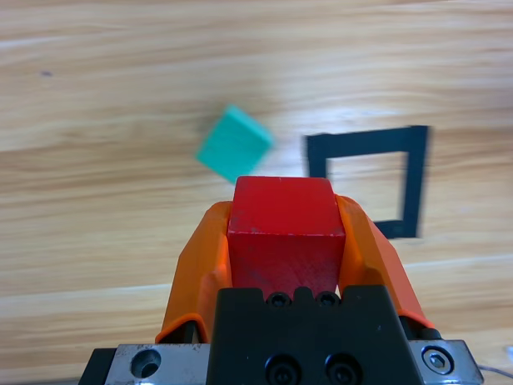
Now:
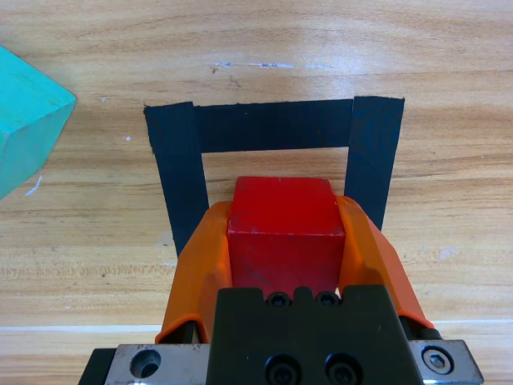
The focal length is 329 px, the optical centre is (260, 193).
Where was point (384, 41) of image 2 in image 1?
[420, 99]
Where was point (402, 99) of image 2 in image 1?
[430, 126]
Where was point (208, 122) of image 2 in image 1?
[335, 142]
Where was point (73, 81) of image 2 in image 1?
[271, 125]
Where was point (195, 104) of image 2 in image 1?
[329, 133]
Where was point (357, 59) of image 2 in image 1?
[408, 108]
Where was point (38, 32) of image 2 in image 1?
[260, 103]
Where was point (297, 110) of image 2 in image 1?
[380, 134]
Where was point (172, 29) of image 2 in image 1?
[323, 99]
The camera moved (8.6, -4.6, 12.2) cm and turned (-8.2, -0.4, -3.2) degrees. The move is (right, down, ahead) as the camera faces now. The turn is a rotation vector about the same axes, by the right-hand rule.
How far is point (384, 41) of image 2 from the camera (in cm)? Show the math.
In image 1: (420, 99)
Lens distortion: small
Without the rotation = (420, 99) rotated by (8.2, 0.4, 3.2) degrees = (438, 55)
Disparity in x = 438 - 384 = 54 px
Pixels from centre = 438 - 260 = 178 px
Depth = (focal length × move right - pixels from centre × move ahead) / disparity = (329 × 8.6 - 178 × 12.2) / 54 = (2829.4 - 2171.6) / 54 = 657.8 / 54 = 12.2 cm
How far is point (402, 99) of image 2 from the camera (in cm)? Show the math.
In image 1: (430, 126)
Lens distortion: small
Without the rotation = (430, 126) rotated by (8.2, 0.4, 3.2) degrees = (445, 85)
Disparity in x = 445 - 402 = 43 px
Pixels from centre = 445 - 260 = 185 px
Depth = (focal length × move right - pixels from centre × move ahead) / disparity = (329 × 8.6 - 185 × 12.2) / 43 = (2829.4 - 2257) / 43 = 572.4 / 43 = 13.3 cm
